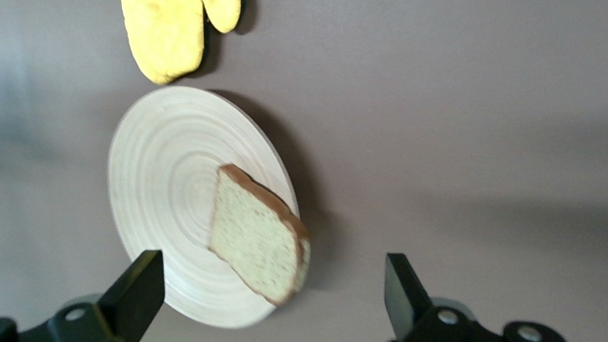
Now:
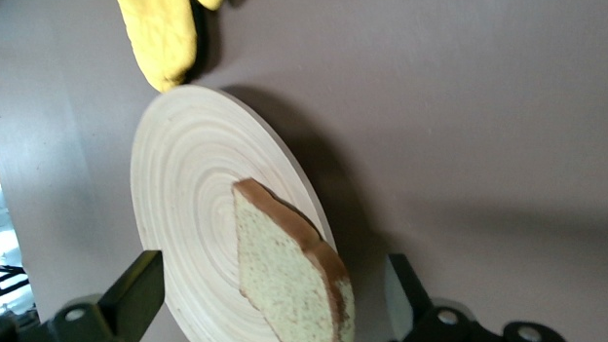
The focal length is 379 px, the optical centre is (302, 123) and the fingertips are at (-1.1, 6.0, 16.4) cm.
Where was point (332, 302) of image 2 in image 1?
[298, 253]
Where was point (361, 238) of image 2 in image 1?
[309, 214]
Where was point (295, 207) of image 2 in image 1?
[270, 188]
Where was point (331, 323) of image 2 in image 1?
[295, 267]
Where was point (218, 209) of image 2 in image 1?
[194, 183]
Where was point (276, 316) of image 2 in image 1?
[244, 264]
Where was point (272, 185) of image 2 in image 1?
[251, 171]
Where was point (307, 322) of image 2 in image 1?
[274, 266]
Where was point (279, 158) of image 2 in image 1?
[264, 152]
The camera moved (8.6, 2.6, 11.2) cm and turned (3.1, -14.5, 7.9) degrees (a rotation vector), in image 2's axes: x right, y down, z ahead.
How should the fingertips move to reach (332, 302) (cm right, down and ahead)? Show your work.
Same point in image 1: (298, 253)
Lens distortion: small
Without the rotation = (298, 253) rotated by (-3.1, 14.5, -7.9) degrees = (417, 274)
Parallax in x = 417 - 332 = 85 px
Pixels from centre = 417 - 302 = 115 px
Depth = (focal length * move right - pixels from centre * move ahead) / parallax = (379 * 8.6 - 115 * 11.2) / 85 = (3259.4 - 1288) / 85 = 1971.4 / 85 = 23.2 cm
Right of the camera = (x - centre x) * depth / focal length = (332 - 302) * 23.2 / 379 = 1.8 cm
Down from the camera = (y - centre y) * depth / focal length = (302 - 123) * 23.2 / 379 = 11.0 cm
From the fingertips = (right, down, depth) - fingertips = (1.8, 11.0, 23.2) - (-1.1, 6.0, 16.4) = (2.9, 5.0, 6.8) cm
Between the fingers? no
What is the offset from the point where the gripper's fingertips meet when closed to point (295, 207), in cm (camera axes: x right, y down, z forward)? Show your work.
Same point in image 1: (270, 188)
Lens distortion: small
Without the rotation = (270, 188) rotated by (-3.1, 14.5, -7.9) degrees = (378, 208)
Parallax in x = 378 - 295 = 83 px
Pixels from centre = 378 - 302 = 76 px
Depth = (focal length * move right - pixels from centre * move ahead) / parallax = (379 * 8.6 - 76 * 11.2) / 83 = (3259.4 - 851.2) / 83 = 2408.2 / 83 = 29.0 cm
Right of the camera = (x - centre x) * depth / focal length = (295 - 302) * 29.0 / 379 = -0.5 cm
Down from the camera = (y - centre y) * depth / focal length = (207 - 123) * 29.0 / 379 = 6.4 cm
From the fingertips = (right, down, depth) - fingertips = (-0.5, 6.4, 29.0) - (-1.1, 6.0, 16.4) = (0.6, 0.4, 12.6) cm
Between the fingers? no
